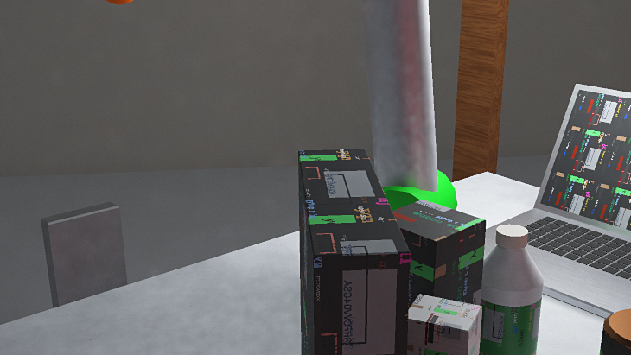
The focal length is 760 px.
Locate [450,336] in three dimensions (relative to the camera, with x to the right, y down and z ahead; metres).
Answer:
(0.091, 0.106, 0.505)

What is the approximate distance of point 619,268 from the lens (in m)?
0.974

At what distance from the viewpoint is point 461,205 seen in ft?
4.041

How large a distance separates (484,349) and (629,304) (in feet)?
0.827

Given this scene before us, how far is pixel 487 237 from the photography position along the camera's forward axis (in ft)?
3.533

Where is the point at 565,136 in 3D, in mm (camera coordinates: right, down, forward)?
(390, -63, 1173)

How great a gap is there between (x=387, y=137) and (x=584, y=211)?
41.2 centimetres

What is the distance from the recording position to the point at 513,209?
3.974 feet

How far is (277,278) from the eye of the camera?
3.237 ft

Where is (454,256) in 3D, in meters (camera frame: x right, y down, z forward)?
(0.119, 0.068, 0.647)

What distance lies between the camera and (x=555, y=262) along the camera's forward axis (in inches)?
39.20

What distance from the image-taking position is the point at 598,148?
113.2 centimetres

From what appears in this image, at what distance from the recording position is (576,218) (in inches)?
44.56

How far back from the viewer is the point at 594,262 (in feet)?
3.255
